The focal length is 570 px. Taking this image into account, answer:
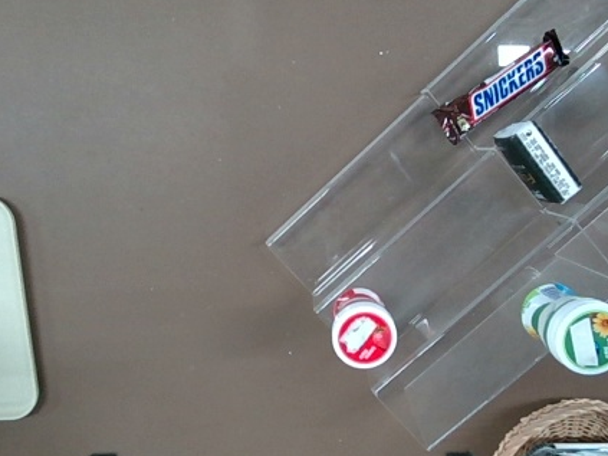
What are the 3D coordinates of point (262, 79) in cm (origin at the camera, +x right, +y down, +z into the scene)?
(-4.3, -15.5, 61.0)

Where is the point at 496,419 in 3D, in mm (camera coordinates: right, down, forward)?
(224, 223, 647)

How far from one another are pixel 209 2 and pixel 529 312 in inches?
17.18

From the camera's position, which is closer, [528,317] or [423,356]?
[528,317]

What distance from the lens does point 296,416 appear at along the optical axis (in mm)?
647

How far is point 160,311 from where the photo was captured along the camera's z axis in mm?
642

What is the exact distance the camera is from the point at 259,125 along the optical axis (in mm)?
615

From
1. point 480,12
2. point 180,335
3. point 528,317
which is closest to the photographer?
point 528,317

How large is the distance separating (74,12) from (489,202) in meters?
0.478

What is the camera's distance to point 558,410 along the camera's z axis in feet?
1.993

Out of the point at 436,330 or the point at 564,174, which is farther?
the point at 436,330

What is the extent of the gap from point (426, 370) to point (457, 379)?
0.123ft

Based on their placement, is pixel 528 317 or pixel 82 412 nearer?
pixel 528 317

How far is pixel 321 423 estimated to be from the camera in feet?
2.122

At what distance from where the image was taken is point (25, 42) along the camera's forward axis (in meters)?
0.619

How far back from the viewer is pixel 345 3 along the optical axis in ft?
1.962

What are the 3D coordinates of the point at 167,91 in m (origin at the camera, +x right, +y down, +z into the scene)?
(-0.143, -0.143, 0.615)

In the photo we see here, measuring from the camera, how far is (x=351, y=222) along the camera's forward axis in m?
0.622

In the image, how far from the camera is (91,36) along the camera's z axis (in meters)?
0.614

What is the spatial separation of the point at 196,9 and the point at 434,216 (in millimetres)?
329

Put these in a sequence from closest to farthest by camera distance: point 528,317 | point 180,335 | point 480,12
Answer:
1. point 528,317
2. point 480,12
3. point 180,335

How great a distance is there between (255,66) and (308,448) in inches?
16.92

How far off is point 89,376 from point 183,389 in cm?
10.8
